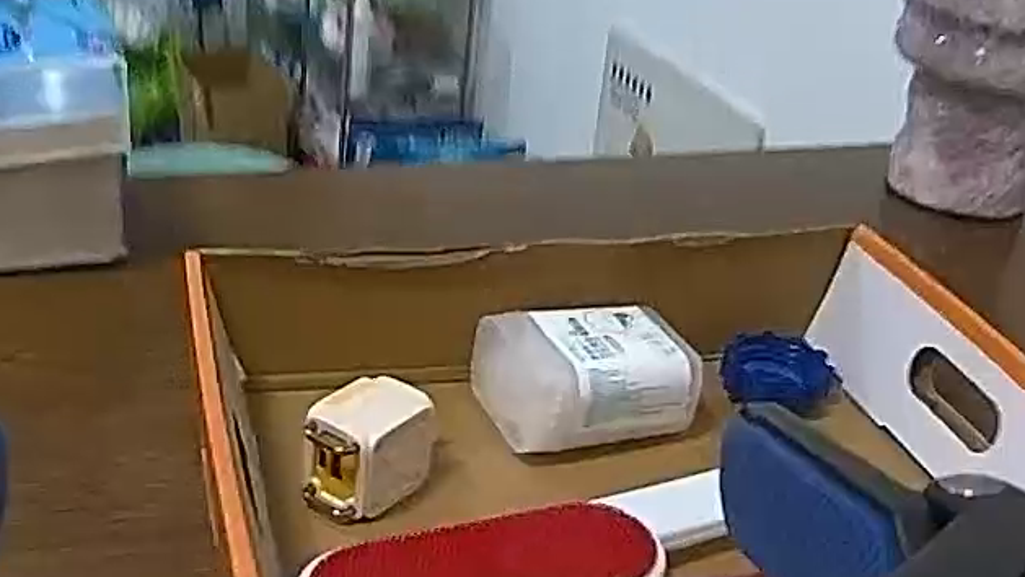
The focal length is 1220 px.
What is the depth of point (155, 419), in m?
0.50
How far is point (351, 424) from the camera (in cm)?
44.2
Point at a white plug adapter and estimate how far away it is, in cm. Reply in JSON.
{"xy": [362, 440], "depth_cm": 43.5}
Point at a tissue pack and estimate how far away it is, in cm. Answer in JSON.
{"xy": [26, 139], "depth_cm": 58.3}
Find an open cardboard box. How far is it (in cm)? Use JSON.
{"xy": [980, 385], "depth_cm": 46.5}
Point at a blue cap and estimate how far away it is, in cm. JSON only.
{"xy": [776, 370], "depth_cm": 53.0}
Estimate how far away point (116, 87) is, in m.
0.59
